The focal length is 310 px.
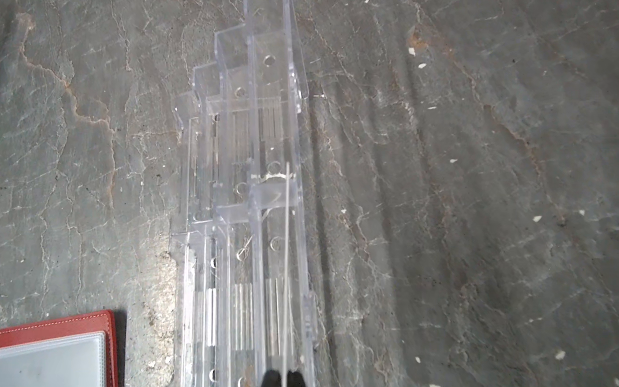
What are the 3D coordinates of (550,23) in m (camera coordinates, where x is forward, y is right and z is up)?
(0.240, 0.168, 0.111)

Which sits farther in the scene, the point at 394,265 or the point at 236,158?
the point at 236,158

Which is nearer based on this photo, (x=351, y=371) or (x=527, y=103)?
(x=351, y=371)

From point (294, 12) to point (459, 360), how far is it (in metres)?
0.271

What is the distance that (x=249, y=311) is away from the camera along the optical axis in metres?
0.207

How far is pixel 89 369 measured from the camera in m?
0.197

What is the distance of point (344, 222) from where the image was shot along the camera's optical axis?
21.7 cm

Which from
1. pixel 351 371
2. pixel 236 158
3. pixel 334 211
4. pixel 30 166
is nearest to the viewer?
pixel 351 371

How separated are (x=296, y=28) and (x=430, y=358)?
25.0 centimetres

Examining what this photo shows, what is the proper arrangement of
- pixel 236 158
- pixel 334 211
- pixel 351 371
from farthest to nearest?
1. pixel 236 158
2. pixel 334 211
3. pixel 351 371

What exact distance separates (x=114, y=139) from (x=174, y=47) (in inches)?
3.71

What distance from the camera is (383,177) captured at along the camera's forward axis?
22.3 cm

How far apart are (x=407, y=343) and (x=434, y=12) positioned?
0.227 m

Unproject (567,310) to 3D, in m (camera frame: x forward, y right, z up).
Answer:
(0.188, 0.146, -0.063)

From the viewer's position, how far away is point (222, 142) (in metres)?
0.246

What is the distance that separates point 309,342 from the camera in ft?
0.661

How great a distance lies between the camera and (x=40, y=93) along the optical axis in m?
0.287

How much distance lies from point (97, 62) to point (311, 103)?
0.214 metres

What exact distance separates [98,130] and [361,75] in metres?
0.228

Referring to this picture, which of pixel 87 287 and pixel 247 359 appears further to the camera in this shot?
pixel 87 287

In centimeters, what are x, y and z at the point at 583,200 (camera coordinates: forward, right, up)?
(20.4, 16.5, -0.5)

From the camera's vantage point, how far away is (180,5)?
0.294 metres

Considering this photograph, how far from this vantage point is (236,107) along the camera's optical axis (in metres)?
0.254
